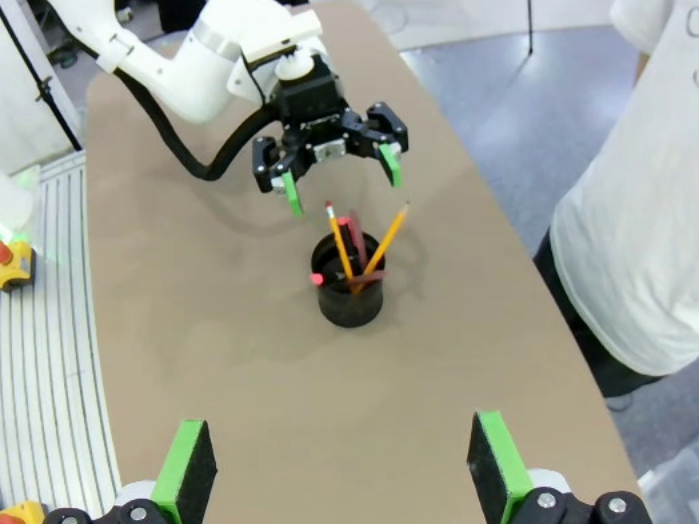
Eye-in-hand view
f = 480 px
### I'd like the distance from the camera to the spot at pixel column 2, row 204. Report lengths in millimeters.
Somewhere near 804mm.

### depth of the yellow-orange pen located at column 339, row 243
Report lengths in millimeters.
About 537mm from the camera.

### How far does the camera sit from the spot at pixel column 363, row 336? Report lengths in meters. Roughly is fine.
Around 0.59m.

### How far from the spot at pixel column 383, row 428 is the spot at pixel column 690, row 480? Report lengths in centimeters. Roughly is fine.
About 132cm apart.

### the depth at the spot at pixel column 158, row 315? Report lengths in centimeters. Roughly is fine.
Its depth is about 62cm.

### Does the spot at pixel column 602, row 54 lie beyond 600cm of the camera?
No

